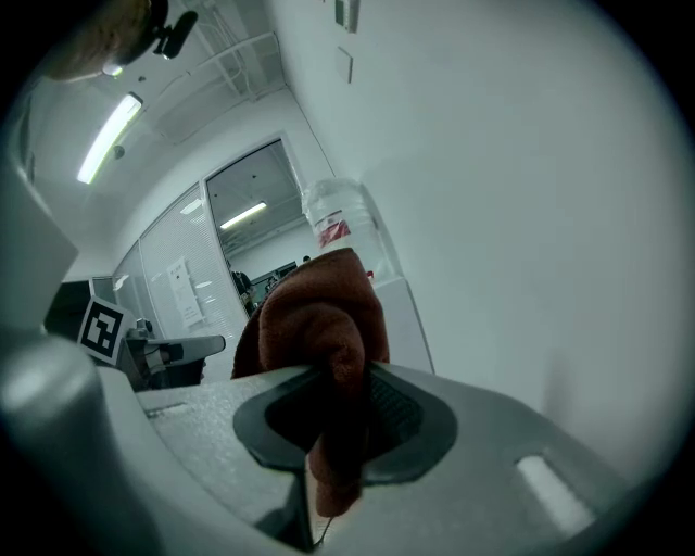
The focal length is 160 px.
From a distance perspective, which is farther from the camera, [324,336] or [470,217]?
[470,217]

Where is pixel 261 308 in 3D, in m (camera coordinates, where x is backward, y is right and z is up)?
(-0.099, -0.058, -0.019)

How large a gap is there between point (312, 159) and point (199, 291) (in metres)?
1.555

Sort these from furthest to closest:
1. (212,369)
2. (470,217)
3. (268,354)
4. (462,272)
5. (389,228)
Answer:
(212,369) → (389,228) → (462,272) → (470,217) → (268,354)

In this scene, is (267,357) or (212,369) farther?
(212,369)

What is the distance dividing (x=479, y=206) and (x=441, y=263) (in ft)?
0.527

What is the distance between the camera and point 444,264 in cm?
30.6

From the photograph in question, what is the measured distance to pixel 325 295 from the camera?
10.0 centimetres

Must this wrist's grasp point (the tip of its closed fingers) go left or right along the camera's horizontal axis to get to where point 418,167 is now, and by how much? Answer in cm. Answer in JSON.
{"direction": "right", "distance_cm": 13.0}

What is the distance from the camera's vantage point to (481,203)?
16.5 cm

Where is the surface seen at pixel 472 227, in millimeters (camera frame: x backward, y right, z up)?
(-197, 176, 74)

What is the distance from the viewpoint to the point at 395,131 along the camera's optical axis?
9.72 inches

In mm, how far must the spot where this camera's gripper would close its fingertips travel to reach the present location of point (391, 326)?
515

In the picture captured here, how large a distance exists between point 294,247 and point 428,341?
441.2 centimetres

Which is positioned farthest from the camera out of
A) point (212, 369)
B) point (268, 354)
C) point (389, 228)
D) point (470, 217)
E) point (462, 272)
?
point (212, 369)

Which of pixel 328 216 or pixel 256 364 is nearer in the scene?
pixel 256 364

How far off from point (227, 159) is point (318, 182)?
1.383 meters

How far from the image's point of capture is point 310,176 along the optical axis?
3.724 ft

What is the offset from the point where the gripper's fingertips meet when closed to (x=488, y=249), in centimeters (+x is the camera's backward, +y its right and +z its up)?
(-7.9, 19.7, 9.5)

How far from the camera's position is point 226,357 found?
50.81 inches

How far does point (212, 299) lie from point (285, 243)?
11.124ft

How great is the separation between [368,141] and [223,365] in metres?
2.039

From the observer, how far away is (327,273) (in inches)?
4.07

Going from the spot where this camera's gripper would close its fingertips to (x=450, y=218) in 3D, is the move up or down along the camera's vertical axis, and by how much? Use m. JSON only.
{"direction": "up", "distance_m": 0.153}

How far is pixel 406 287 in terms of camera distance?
57.7 centimetres

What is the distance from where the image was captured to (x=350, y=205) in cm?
57.9

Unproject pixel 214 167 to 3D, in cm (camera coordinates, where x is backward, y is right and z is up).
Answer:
(-111.4, -129.4, 106.5)
